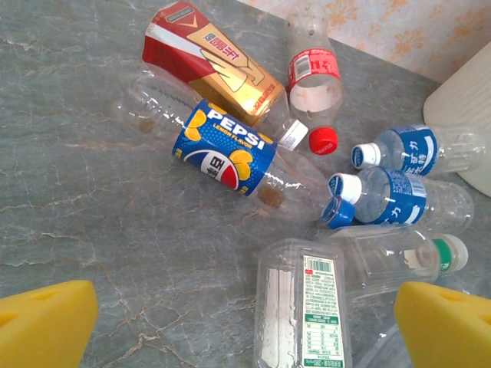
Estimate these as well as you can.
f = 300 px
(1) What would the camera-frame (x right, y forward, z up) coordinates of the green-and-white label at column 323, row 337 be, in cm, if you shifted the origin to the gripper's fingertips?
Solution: 5.2, 10.3, -6.6
